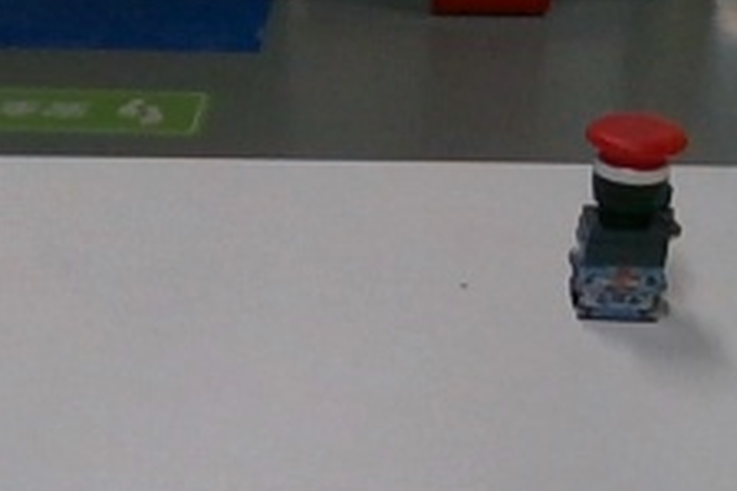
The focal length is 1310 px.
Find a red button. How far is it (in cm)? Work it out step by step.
Pixel: (636, 143)
Endpoints: (590, 141), (686, 141)
Size in the image = 686 - 590 = 96 px
Real size ≈ 3.5 cm
Distance = focal length × real size / size in the image = 1310 × 3.5 / 96 = 47.8 cm
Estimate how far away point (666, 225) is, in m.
0.498
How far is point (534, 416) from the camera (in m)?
0.458
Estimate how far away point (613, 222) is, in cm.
49.9
